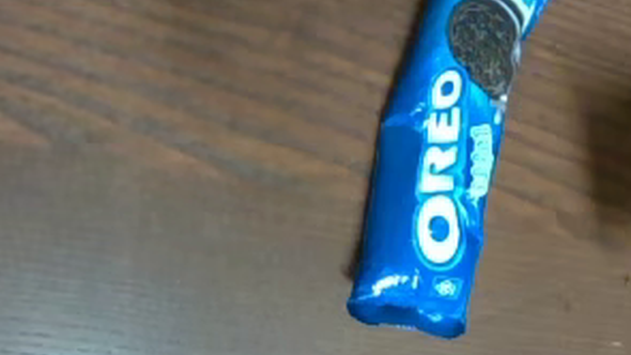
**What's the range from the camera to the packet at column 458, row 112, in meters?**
0.31m

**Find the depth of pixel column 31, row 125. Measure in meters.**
0.31m

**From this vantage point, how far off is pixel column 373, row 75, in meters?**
0.33m

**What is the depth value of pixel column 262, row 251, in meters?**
0.32m

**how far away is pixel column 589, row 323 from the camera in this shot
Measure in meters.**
0.35m

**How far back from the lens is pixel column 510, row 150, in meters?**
0.35m

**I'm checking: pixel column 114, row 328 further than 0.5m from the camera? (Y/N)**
N

